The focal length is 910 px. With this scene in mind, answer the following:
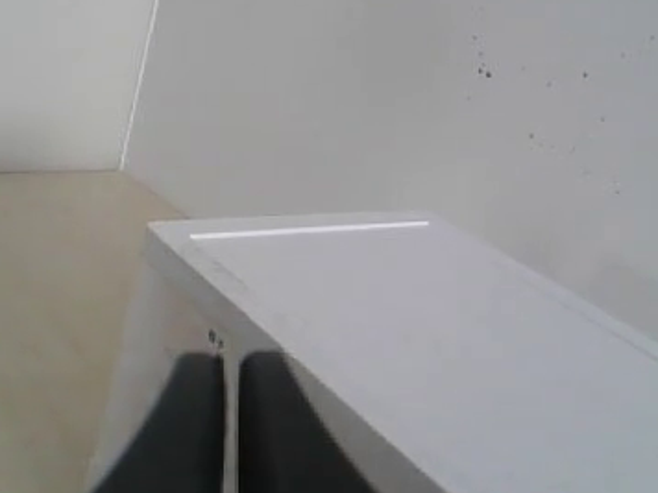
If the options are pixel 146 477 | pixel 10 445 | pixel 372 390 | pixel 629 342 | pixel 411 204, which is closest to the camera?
pixel 146 477

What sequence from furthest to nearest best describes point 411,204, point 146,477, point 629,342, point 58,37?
point 58,37
point 411,204
point 629,342
point 146,477

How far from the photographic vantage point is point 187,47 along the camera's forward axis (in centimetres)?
114.9

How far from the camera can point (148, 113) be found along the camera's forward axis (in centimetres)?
121.6

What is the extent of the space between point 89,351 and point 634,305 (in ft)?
1.552

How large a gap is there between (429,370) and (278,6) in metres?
0.667

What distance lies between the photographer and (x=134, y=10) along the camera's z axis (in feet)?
3.807

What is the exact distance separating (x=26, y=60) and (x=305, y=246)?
2.224 feet

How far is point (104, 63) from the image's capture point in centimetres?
116.8

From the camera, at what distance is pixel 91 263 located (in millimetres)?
993

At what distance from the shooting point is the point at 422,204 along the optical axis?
91.8 centimetres

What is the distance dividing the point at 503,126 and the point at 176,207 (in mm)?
507

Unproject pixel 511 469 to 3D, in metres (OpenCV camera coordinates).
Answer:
(0.076, 0.094, 0.405)

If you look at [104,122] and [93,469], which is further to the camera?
[104,122]

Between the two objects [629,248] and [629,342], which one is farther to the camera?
[629,248]

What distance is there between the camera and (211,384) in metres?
0.105

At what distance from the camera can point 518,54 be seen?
0.828 m

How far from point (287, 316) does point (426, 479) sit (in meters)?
0.127

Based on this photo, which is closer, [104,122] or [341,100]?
[341,100]

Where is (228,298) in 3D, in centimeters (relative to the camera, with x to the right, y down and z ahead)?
(-5.2, 2.7, 46.7)

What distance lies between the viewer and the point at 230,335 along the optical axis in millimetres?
468

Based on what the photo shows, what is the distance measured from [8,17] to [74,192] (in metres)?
0.242

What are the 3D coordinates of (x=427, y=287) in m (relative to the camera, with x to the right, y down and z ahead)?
(0.059, 0.024, 0.559)
